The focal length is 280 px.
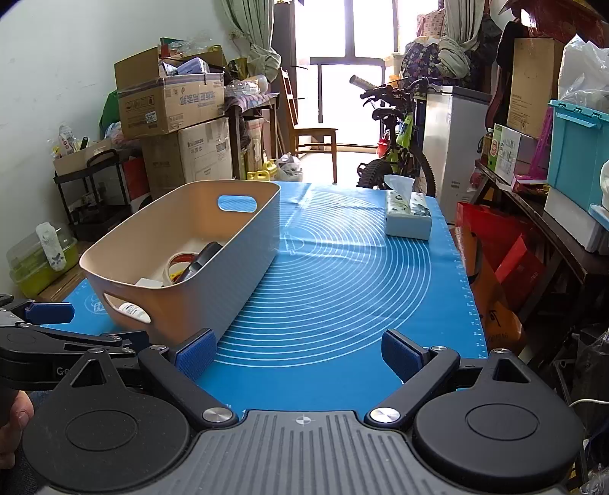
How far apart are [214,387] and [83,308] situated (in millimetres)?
313

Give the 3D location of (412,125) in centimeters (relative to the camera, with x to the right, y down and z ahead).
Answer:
(59.4, -78.2, 132.4)

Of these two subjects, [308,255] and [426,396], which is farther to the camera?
[308,255]

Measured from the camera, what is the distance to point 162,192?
118.6 centimetres

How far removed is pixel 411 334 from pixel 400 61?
9.173 ft

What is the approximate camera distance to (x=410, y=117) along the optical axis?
1.27 meters

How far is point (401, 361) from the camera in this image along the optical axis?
0.359ft

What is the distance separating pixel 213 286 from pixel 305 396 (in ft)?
0.50

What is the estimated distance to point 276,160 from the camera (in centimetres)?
205.9

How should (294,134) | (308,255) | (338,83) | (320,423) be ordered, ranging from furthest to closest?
1. (338,83)
2. (294,134)
3. (308,255)
4. (320,423)

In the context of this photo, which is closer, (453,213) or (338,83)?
(453,213)

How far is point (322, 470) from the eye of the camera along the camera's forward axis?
43 mm

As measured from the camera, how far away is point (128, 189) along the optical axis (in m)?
1.12

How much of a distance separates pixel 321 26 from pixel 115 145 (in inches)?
103.92

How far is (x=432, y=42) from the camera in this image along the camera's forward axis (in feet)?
4.74

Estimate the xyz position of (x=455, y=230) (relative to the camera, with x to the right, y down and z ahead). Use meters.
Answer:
(0.467, -0.122, 0.782)

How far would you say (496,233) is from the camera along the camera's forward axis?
0.97 metres

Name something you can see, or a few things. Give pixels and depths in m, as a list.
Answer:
- beige bin [243,262]: 0.350 m
- bicycle [395,152]: 1.103 m
- tissue box [407,214]: 0.517 m
